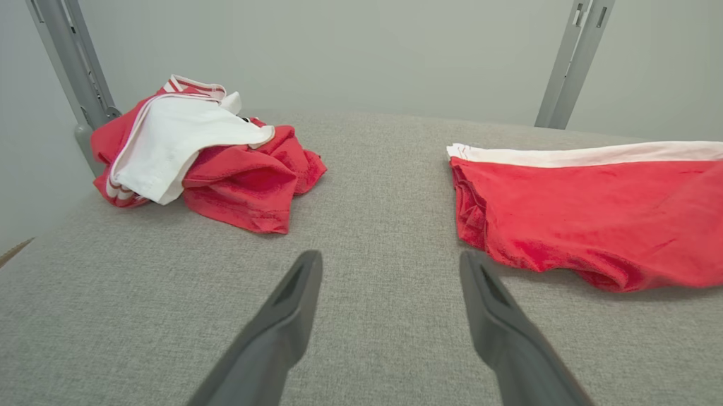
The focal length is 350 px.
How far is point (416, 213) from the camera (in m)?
0.275
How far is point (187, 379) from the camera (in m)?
0.176
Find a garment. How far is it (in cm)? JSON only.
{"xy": [177, 149], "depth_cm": 24.1}
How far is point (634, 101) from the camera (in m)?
0.725
